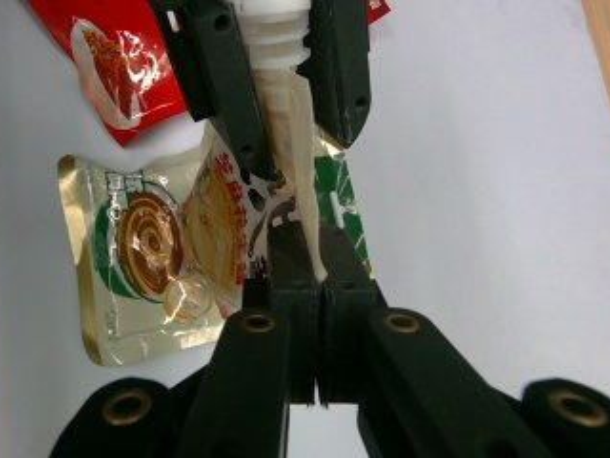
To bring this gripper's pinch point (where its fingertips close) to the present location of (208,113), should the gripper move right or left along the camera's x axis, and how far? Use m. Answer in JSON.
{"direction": "left", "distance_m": 0.021}

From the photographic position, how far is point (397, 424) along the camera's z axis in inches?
2.44

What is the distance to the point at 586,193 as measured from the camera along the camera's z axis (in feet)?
1.192

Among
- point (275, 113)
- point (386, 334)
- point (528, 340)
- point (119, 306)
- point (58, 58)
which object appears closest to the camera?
point (386, 334)

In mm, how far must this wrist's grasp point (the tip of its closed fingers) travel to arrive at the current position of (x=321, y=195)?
159

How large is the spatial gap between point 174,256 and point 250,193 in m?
0.144

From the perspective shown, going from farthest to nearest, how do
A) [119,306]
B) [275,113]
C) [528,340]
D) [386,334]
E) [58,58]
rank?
[528,340]
[58,58]
[119,306]
[275,113]
[386,334]

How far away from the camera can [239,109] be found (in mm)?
86

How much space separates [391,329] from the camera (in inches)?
2.70

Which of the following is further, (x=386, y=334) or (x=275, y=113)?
(x=275, y=113)

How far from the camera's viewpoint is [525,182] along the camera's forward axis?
34.6 centimetres

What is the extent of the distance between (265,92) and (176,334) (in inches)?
7.27

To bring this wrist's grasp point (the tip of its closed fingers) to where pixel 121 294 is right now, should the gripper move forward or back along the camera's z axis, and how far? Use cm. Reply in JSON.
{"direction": "forward", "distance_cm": 11.3}

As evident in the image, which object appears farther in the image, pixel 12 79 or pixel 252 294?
pixel 12 79

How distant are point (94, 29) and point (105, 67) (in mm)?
26

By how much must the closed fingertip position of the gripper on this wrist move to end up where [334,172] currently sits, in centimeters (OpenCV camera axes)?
(2.0, -4.3, 15.7)

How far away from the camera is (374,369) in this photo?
0.068 metres

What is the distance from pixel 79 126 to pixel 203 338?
0.152 metres

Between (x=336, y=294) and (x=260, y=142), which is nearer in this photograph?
(x=336, y=294)

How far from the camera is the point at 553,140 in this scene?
1.196ft

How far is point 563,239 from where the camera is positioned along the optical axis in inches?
13.64

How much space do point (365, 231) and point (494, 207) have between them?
0.113 meters

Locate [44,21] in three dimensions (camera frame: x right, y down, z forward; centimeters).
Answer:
(-16.4, -13.1, 24.5)

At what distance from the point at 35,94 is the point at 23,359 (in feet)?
0.521

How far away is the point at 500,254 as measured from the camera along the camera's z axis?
0.325m

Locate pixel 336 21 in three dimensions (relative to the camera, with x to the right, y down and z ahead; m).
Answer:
(0.007, -0.045, 0.090)

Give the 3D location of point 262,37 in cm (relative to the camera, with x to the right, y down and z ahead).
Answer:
(-0.9, -3.9, 8.4)
